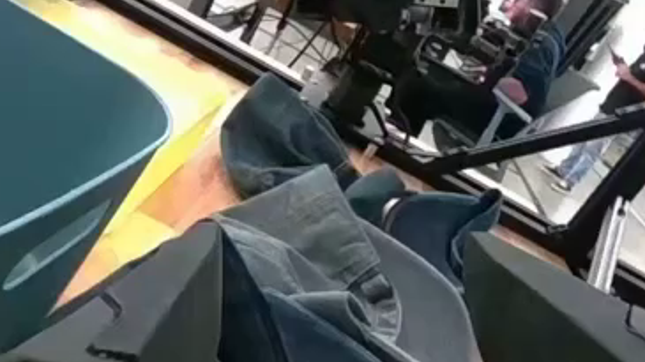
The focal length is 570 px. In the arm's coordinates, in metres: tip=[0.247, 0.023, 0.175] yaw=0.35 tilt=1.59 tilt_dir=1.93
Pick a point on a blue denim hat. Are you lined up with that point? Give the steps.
Blue denim hat: at (320, 258)
Spot straight below the gripper: below the image
Offset right in the image ≈ 0.067 m
Offset up in the image ≈ 0.297 m
Image right, in the arm's axes = (cos(yaw), sin(yaw)) = (cos(0.35), sin(0.35)) = (0.939, 0.343)
Image up, in the arm's axes = (-sin(yaw), cos(yaw)) = (-0.343, 0.939)
Move = offset right · image right + offset up · image up = 0.067 · (0.939, 0.343) + 0.297 · (-0.343, 0.939) = (-0.039, 0.302) m
Goal = tip + move = (0.247, 0.023) + (-0.039, 0.302) = (0.208, 0.325) m
Distance to move = √((-0.039)² + 0.302²) = 0.305 m
Lined up (within 0.02 m)? 0.305 ≥ 0.02, so no
